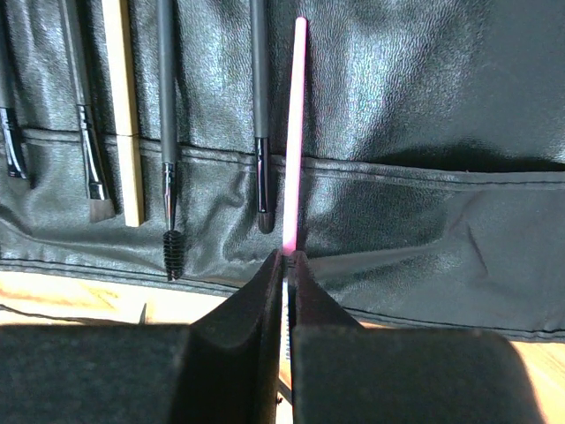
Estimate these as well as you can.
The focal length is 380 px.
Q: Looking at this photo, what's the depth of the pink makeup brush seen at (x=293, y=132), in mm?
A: 139
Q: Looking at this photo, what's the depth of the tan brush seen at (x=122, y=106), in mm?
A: 150
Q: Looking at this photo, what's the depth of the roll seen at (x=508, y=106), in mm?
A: 126
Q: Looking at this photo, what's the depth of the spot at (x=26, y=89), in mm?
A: 158
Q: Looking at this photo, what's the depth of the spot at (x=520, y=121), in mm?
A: 127
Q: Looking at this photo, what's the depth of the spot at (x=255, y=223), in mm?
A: 160
